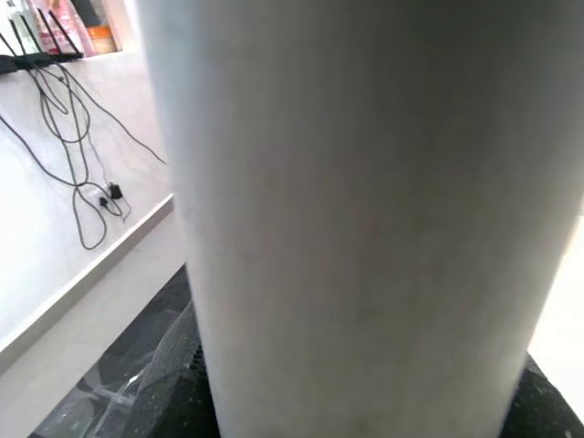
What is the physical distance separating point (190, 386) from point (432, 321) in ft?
0.134

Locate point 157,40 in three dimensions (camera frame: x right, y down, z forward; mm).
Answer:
(-18, -24, 50)

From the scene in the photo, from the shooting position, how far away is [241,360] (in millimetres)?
62

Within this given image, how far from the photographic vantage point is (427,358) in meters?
0.057

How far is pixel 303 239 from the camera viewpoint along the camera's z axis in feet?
0.169

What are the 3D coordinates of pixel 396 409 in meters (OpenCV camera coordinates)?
(0.017, 0.032, 0.060)

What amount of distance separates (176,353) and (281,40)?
5.5 cm

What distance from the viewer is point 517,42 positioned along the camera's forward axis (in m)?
0.045

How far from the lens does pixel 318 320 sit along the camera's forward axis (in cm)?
5.6

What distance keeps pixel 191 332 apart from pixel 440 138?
0.180ft

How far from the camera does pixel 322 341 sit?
0.187 feet

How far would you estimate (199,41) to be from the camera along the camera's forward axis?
47 mm

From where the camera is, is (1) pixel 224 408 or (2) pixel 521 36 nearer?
(2) pixel 521 36

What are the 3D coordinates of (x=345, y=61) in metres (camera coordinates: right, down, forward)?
(0.007, -0.019, 0.045)

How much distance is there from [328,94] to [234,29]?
1.4 cm

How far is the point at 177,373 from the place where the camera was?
63mm

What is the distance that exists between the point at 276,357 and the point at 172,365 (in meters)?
0.019

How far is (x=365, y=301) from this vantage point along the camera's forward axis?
54mm
